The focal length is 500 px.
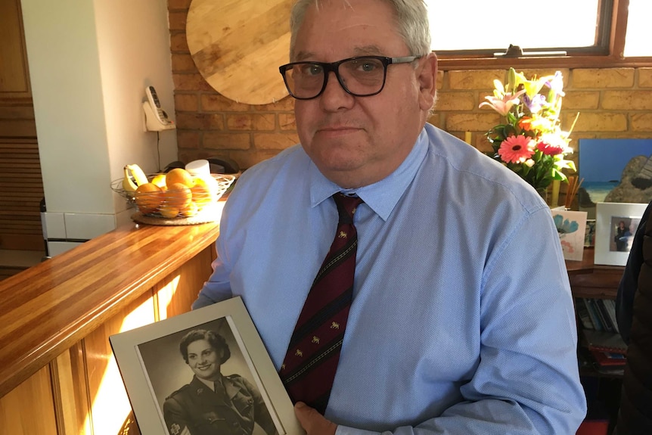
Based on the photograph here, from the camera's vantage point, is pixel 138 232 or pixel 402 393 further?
pixel 138 232

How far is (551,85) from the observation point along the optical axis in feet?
5.41

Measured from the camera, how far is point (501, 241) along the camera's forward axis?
80cm

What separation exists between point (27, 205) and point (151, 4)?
1.19 meters

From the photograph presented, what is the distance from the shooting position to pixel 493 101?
167 centimetres

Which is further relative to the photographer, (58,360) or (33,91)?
(33,91)

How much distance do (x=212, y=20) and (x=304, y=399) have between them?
166 centimetres

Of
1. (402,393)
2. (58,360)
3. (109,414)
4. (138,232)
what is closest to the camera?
(402,393)

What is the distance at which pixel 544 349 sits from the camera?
0.75m

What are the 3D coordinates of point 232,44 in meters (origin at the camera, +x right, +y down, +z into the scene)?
(-0.38, -0.71, 2.06)

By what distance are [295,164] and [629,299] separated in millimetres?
900

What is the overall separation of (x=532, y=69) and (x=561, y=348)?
56.6 inches

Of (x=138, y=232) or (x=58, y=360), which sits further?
(x=138, y=232)

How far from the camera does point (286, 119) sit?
2129 millimetres

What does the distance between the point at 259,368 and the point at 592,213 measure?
148cm

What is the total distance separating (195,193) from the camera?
5.38 feet

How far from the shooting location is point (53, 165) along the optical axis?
5.74 ft

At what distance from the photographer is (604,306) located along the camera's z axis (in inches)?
68.3

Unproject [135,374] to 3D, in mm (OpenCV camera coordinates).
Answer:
(-310, 255, 823)

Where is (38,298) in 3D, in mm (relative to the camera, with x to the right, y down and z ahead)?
(-614, 173, 1077)

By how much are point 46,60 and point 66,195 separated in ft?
1.48

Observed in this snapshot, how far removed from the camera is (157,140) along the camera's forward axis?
2080 mm

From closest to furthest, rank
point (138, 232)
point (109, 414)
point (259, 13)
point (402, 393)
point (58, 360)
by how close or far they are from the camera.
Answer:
point (402, 393) → point (58, 360) → point (109, 414) → point (138, 232) → point (259, 13)
